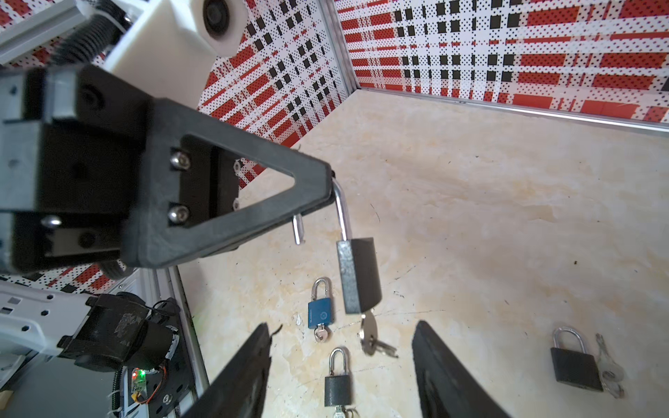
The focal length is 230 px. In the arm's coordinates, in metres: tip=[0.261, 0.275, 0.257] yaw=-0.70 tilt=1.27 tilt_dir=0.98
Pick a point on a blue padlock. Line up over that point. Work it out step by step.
Blue padlock: at (319, 307)
Where the gripper would land: (410, 410)
Error right in the picture ≈ -0.108 m
Error up in the picture ≈ 0.117 m
Picture right, in the arm's axes = (cos(yaw), sin(yaw)) = (cos(-0.70), sin(-0.70)) = (0.765, -0.644)
Picture up, in the arm's axes = (-sin(yaw), cos(yaw)) = (0.644, 0.765)
Move = error right * picture right + error up * picture up = -0.108 * (0.765, -0.644) + 0.117 * (0.644, 0.765) = (-0.007, 0.159) m
Target = tip + move = (0.261, 0.275) + (-0.007, 0.159) = (0.254, 0.434) m
Length of the move = sqrt((-0.007)^2 + 0.159^2) = 0.159 m
Lined up before the move (within 0.02 m)? 0.159 >= 0.02, so no
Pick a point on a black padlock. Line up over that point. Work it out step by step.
Black padlock: at (577, 372)
Where the gripper would land: (410, 410)
Error right in the picture ≈ 0.165 m
Error up in the picture ≈ 0.019 m
Picture right, in the arm's axes = (cos(yaw), sin(yaw)) = (cos(-0.70), sin(-0.70)) = (0.765, -0.644)
Picture up, in the arm's axes = (-sin(yaw), cos(yaw)) = (0.644, 0.765)
Move = error right * picture right + error up * picture up = 0.165 * (0.765, -0.644) + 0.019 * (0.644, 0.765) = (0.138, -0.092) m
Target = tip + move = (0.261, 0.275) + (0.138, -0.092) = (0.399, 0.183) m
Length of the move = sqrt(0.138^2 + (-0.092)^2) = 0.166 m
Lined up before the move (within 0.02 m)? 0.166 >= 0.02, so no
